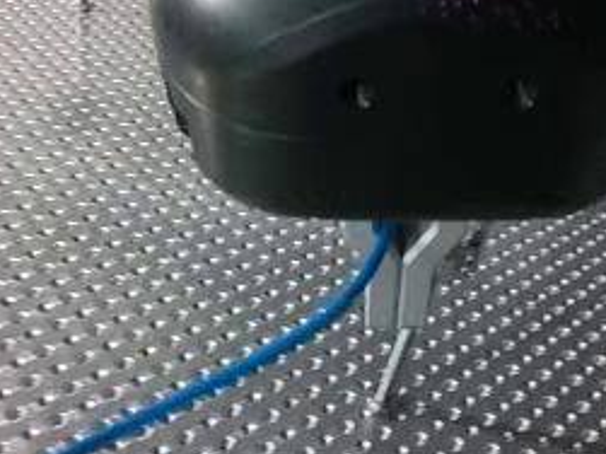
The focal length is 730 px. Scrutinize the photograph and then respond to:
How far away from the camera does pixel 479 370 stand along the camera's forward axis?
424mm

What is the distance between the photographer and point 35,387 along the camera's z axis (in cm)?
36.9

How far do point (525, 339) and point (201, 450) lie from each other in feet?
0.71

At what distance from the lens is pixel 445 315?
1.513ft

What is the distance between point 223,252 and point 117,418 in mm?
139

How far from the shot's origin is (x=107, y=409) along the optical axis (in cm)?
36.5

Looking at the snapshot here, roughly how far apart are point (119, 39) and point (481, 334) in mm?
414

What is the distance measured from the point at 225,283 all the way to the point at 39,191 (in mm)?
140

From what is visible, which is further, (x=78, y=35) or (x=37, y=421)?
(x=78, y=35)

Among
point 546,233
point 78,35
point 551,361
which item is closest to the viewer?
point 551,361

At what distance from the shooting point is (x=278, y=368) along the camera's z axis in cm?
40.2

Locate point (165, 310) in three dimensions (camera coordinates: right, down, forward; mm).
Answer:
(-79, 48, 423)

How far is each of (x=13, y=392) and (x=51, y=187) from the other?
16.8cm

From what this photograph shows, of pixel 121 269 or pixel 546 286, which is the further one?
pixel 546 286

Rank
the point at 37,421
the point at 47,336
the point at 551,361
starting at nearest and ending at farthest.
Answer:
1. the point at 37,421
2. the point at 47,336
3. the point at 551,361

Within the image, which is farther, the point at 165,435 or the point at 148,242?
the point at 148,242

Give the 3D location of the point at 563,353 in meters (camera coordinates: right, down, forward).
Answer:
(0.164, 0.080, 0.450)

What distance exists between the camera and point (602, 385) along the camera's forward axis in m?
0.44

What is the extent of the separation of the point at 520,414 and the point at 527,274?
0.13 m

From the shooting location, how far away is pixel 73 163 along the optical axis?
51.6 cm

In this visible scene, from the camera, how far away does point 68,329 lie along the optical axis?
15.78 inches

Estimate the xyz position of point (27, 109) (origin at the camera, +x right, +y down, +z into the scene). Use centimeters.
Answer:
(-20.0, -8.5, 55.5)

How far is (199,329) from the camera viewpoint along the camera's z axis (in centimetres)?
41.6
